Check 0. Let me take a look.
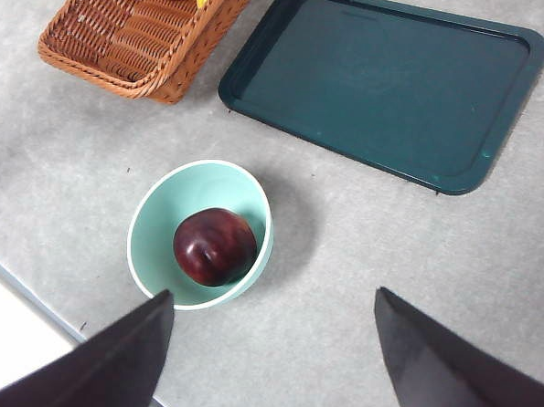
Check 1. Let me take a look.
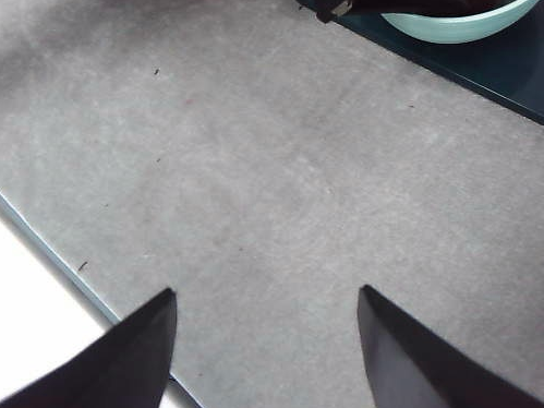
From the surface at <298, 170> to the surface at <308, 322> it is 3.8 inches.
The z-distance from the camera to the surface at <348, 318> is 11.4 inches.
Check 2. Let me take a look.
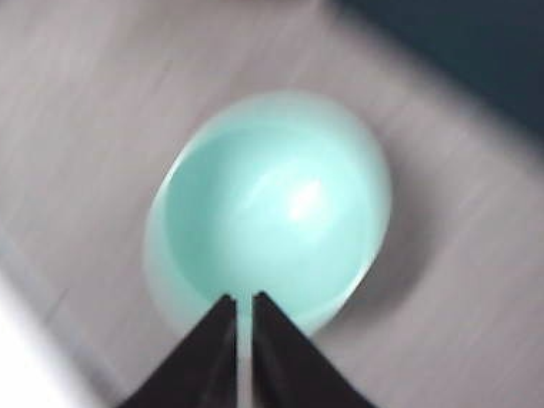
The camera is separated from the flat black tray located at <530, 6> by 15.7 inches.
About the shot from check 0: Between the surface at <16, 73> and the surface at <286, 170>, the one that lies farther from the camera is the surface at <16, 73>.
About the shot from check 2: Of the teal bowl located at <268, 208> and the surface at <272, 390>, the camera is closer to the surface at <272, 390>.
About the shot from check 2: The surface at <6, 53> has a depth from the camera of 18.6 inches.
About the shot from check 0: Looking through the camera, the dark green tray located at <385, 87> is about 14.7 inches away.
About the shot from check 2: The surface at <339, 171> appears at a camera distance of 14.7 inches.
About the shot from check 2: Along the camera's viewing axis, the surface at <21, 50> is 18.5 inches out.
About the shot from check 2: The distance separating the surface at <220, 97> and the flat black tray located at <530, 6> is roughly 7.9 inches.
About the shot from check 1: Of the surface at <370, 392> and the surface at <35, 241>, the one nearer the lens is the surface at <370, 392>.
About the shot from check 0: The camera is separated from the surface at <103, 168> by 17.5 inches.
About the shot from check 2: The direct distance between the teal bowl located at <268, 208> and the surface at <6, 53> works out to 9.6 inches.
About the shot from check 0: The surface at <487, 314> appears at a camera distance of 11.3 inches.
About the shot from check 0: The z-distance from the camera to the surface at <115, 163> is 17.4 inches.
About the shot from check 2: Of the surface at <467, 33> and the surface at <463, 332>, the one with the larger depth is the surface at <467, 33>.
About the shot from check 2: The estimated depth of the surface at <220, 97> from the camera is 16.7 inches.
